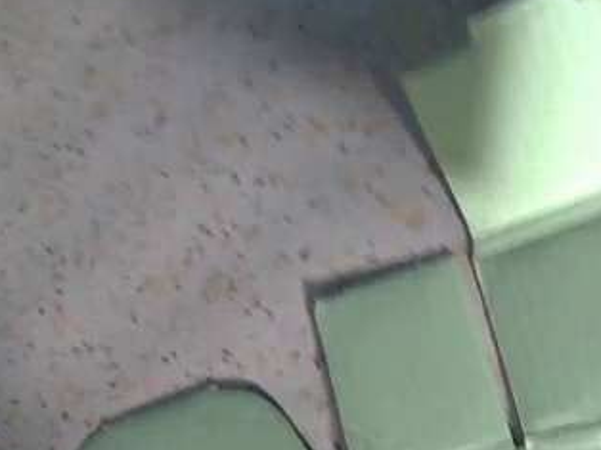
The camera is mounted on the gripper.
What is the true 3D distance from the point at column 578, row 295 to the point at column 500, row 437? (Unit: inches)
I get 1.3 in.

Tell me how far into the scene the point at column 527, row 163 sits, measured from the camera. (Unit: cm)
It's about 15.3 cm away.

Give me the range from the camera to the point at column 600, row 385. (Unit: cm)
I'd estimate 14.5 cm.

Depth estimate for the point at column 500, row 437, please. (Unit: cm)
15.2 cm.

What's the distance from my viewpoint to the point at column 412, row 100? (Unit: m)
Close to 0.162 m.

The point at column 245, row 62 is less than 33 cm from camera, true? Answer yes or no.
Yes

